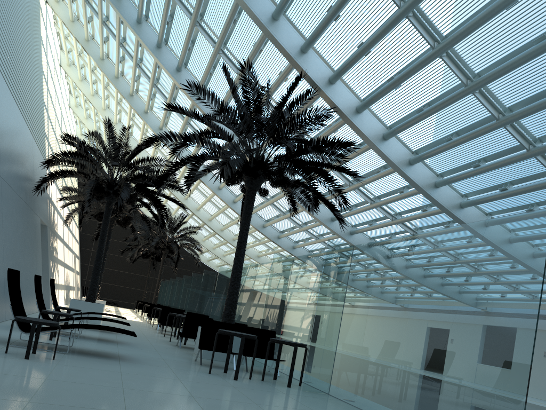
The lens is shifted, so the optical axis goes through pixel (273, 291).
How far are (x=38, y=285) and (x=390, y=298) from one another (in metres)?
7.36

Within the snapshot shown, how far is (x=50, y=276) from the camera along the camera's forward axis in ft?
62.1

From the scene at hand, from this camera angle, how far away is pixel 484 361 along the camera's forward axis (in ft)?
16.2

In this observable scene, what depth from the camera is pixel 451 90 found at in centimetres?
969

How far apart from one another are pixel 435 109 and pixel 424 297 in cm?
561

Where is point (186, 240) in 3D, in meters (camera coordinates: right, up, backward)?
(-5.49, 3.25, -29.62)

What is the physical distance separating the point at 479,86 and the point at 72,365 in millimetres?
8515

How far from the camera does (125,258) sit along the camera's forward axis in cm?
3913

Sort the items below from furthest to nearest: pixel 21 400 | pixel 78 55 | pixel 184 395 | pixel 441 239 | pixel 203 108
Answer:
pixel 78 55 → pixel 203 108 → pixel 441 239 → pixel 184 395 → pixel 21 400

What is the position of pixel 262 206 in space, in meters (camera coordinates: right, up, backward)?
(-0.50, 3.86, -21.08)

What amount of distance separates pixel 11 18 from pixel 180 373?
11.4 metres

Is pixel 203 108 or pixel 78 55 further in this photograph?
pixel 78 55

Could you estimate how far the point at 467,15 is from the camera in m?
33.4

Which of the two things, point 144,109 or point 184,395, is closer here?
point 184,395

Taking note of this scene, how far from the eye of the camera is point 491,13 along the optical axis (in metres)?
7.42

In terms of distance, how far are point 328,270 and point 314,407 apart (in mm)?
2547

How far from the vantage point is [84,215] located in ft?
70.9

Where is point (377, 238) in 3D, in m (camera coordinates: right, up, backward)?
(4.13, 2.11, -18.43)

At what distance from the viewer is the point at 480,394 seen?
4.92 meters

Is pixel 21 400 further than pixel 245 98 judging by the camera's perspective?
No

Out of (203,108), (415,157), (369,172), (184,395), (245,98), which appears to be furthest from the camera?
(203,108)

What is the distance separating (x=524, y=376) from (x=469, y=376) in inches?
27.9

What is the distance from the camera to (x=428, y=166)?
40.2ft
